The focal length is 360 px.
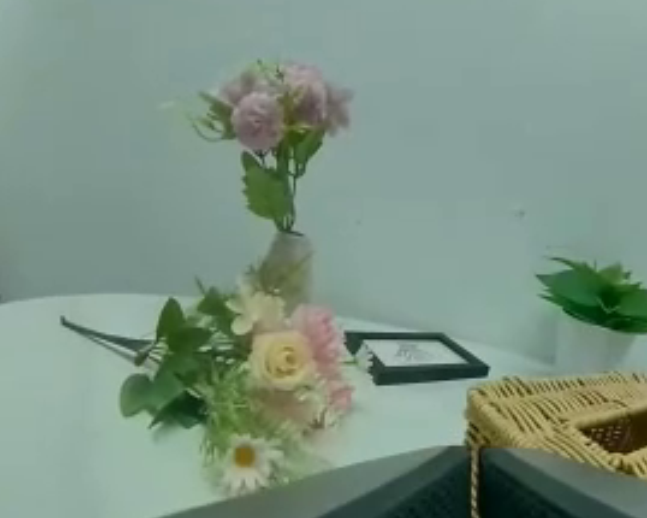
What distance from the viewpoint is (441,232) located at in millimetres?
541

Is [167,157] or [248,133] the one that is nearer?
[248,133]

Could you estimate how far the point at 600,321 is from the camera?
13.61 inches

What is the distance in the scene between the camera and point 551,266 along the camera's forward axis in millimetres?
476

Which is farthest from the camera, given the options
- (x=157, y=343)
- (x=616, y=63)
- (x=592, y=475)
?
(x=616, y=63)

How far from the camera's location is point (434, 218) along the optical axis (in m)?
0.544

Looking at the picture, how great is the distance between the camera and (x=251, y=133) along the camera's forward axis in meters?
0.302

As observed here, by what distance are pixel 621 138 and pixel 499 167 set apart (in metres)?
0.210

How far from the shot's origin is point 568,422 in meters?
0.139

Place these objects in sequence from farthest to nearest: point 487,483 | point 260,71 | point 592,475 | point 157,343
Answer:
1. point 260,71
2. point 157,343
3. point 487,483
4. point 592,475

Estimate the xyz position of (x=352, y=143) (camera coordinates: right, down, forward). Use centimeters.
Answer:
(4.0, -18.6, 58.8)

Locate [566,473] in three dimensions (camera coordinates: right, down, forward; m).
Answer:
(0.053, 0.053, 0.065)

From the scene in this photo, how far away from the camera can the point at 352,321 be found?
0.566 m

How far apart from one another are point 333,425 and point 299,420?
74 millimetres

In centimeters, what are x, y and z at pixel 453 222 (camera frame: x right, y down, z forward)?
(19.4, -5.7, 53.2)

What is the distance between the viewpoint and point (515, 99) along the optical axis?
1.585 ft

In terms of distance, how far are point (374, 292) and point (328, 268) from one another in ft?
0.279

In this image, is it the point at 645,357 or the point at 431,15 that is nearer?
the point at 645,357

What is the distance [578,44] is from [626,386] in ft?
1.803

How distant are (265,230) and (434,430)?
1.482 feet

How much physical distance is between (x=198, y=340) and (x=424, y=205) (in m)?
0.382

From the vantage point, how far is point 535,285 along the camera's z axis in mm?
488

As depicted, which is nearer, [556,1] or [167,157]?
[556,1]
